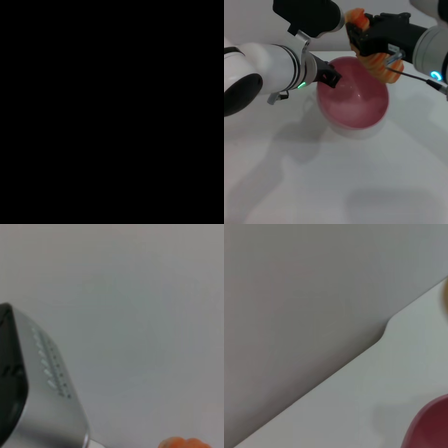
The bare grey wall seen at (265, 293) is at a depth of 31.4 centimeters.
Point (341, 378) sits 41.5 centimeters from the camera.
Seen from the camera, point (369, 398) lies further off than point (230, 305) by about 8.6 centimeters.
